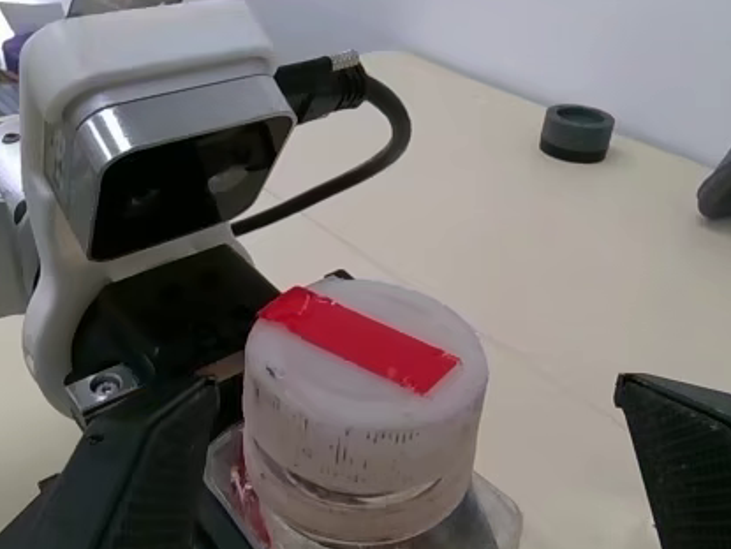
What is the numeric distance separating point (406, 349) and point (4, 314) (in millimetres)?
168

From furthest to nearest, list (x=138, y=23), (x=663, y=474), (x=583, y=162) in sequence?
(x=583, y=162), (x=138, y=23), (x=663, y=474)

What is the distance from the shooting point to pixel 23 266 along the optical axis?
8.27 inches

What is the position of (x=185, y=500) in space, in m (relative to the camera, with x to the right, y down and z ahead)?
(-0.023, 0.029, 0.085)

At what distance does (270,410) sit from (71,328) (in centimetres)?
8.7

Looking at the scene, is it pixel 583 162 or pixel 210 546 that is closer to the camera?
pixel 210 546

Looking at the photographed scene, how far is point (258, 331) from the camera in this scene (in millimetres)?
110

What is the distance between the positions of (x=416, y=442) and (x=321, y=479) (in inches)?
0.61

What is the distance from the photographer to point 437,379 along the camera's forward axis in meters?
0.10

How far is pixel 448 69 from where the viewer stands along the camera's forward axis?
86.0 centimetres

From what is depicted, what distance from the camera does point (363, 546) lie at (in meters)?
0.11

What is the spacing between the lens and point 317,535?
108 millimetres

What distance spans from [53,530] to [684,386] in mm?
80

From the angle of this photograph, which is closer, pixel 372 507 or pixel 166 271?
pixel 372 507

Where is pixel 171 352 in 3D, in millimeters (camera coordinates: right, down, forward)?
(-43, 18, 153)

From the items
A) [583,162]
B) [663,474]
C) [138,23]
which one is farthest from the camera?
[583,162]

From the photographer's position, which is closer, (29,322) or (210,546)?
(210,546)

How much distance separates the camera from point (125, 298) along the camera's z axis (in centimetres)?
16.2

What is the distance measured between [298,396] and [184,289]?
78mm

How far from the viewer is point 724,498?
75 millimetres

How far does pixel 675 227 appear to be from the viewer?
54.1 cm

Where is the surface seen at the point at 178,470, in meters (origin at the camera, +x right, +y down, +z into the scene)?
(-0.023, 0.024, 0.083)
